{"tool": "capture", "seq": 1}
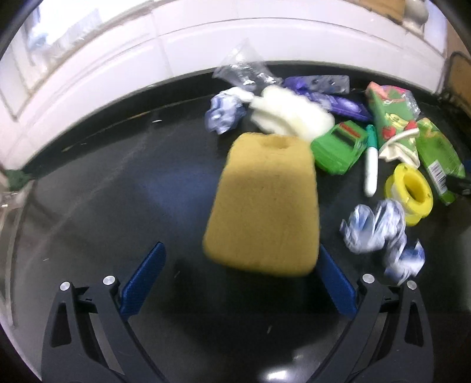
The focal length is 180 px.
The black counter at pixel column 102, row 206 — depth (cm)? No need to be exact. about 16 cm
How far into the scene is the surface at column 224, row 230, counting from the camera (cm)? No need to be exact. about 10 cm
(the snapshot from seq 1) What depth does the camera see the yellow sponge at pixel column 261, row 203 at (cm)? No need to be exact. about 11 cm
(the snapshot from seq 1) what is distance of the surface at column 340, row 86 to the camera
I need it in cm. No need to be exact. about 20 cm
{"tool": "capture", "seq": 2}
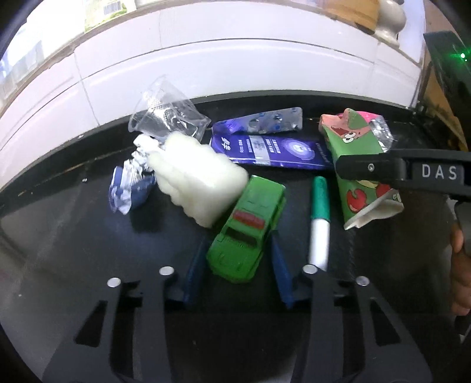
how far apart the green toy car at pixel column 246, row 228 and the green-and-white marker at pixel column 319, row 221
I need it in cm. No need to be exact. about 6 cm
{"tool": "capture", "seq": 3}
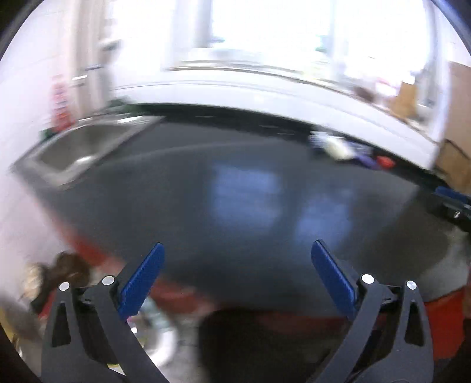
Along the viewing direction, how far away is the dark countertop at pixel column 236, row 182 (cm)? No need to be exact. about 31 cm
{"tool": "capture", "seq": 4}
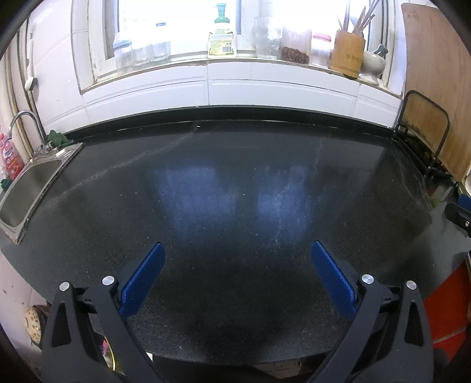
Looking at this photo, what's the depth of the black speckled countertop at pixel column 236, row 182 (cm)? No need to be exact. about 29 cm
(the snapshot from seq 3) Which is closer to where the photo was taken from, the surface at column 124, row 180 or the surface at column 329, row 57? the surface at column 124, row 180
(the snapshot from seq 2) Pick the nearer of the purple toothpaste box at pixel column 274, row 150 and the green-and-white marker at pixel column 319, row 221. the green-and-white marker
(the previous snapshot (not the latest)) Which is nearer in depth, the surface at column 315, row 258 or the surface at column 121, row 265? the surface at column 315, row 258
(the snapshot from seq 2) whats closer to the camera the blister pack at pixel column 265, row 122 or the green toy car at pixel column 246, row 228 the green toy car
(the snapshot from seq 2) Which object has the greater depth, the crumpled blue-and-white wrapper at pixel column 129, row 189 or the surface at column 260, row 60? the surface at column 260, row 60
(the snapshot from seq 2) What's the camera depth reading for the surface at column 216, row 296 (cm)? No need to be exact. about 11 cm
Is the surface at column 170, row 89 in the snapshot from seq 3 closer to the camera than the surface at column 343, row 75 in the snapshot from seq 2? nope
